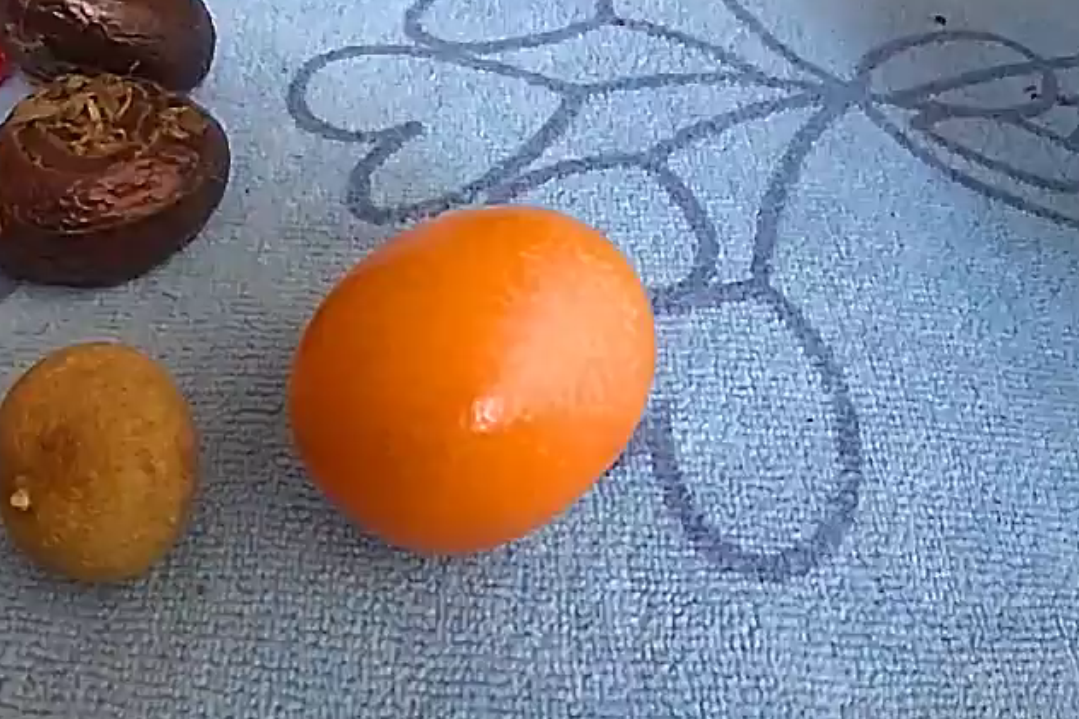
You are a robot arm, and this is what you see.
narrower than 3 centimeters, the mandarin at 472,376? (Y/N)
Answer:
N.
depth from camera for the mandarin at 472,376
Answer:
I'd estimate 0.108 meters.
